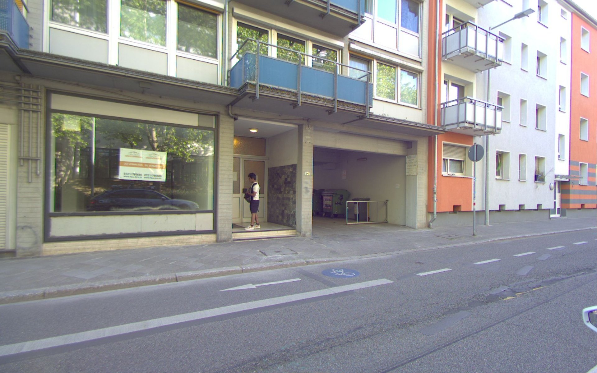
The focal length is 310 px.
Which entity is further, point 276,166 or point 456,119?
point 456,119

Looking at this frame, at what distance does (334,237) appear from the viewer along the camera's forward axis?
9192mm

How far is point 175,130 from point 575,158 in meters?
23.6

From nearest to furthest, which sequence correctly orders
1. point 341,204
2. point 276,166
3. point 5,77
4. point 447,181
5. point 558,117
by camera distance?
point 5,77, point 276,166, point 447,181, point 341,204, point 558,117

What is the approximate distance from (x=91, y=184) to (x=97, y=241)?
1326 cm

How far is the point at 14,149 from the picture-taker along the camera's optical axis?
6101mm

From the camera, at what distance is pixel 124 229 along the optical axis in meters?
7.20

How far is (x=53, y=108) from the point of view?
6.50 metres

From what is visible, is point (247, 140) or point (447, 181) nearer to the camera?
point (247, 140)

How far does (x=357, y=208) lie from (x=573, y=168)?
15.5 m

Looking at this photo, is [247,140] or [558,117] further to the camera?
[558,117]

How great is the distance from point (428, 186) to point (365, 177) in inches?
126

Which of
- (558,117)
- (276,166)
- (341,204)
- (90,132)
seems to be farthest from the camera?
(558,117)

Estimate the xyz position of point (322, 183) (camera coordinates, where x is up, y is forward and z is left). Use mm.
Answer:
(313, 17963, -1259)

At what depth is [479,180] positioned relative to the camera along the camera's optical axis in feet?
46.1

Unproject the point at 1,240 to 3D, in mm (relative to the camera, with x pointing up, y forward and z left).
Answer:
(-987, 6097, 5969)

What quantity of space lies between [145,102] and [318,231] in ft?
19.7

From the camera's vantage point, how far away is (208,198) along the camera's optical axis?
28.6 feet

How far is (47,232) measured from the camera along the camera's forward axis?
6.43m

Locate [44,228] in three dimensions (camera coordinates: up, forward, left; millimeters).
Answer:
(-788, 6372, 5340)

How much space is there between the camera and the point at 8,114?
6.11 meters

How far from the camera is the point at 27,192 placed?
6.20 m

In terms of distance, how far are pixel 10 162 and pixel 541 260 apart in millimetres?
11550
